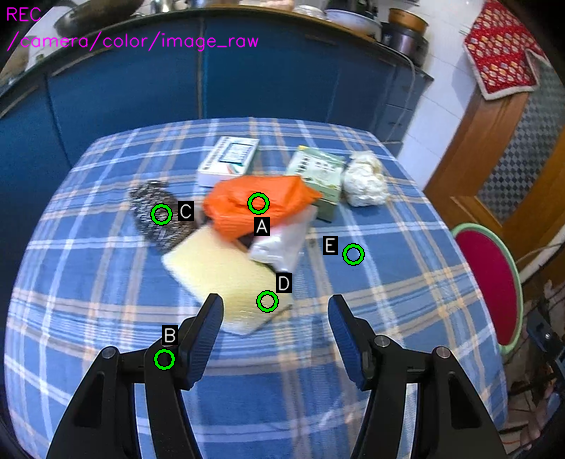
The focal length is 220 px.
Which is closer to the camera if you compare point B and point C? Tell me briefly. Point B, it seems.
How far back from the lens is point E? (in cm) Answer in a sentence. It's about 18.5 centimeters away.
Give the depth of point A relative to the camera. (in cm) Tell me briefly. Somewhere near 14.0 centimeters.
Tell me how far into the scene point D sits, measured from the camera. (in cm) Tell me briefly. Around 13.8 centimeters.
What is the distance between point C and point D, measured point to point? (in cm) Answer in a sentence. That's roughly 10.5 centimeters.
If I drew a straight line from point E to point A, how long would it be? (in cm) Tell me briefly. ~9.8 centimeters
